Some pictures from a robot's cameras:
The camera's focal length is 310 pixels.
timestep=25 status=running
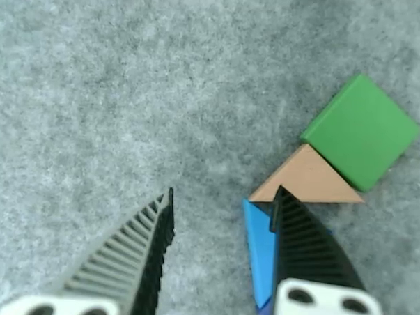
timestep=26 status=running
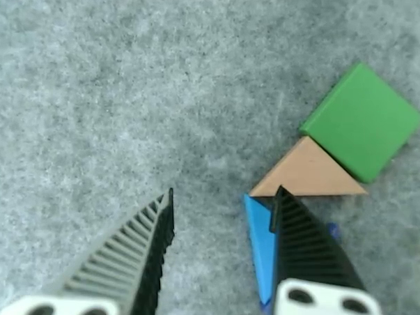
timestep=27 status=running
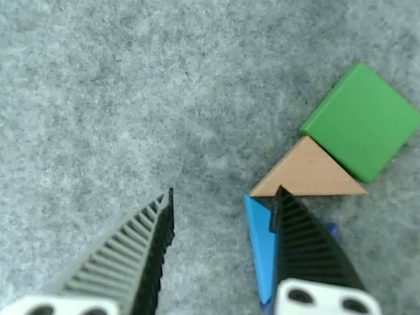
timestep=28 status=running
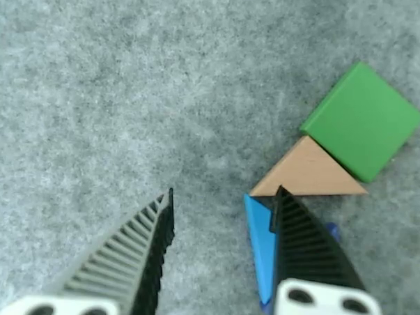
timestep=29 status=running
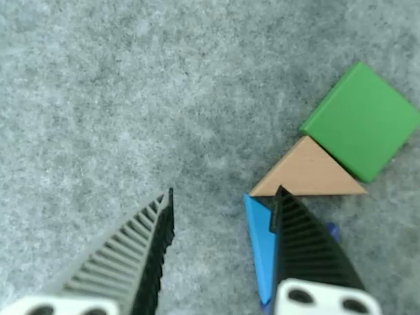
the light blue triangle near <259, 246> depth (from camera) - 13.3 cm
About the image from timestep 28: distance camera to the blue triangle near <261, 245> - 13.3 cm
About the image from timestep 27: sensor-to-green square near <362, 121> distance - 12.5 cm
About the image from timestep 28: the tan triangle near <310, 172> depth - 12.8 cm
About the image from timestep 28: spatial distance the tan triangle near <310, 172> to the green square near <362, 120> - 2.9 cm
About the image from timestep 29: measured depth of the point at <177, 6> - 13.2 cm
